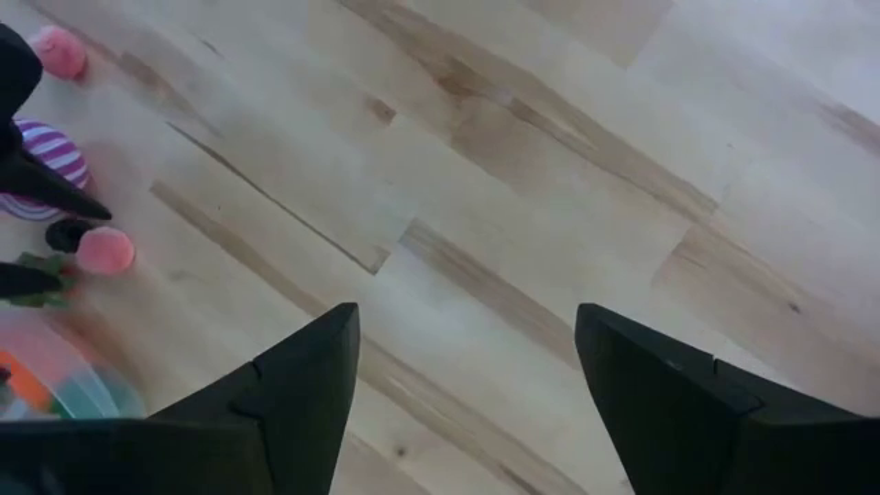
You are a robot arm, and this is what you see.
Where do I need to move, side to side and up and down, to be pointing at the purple-and-white striped ball? (in millimeters) A rough figure will do. 240 left and 20 up
Tool tip moves 100 millimetres along its heading. Still short of the purple-and-white striped ball afterwards? Return a boolean. True
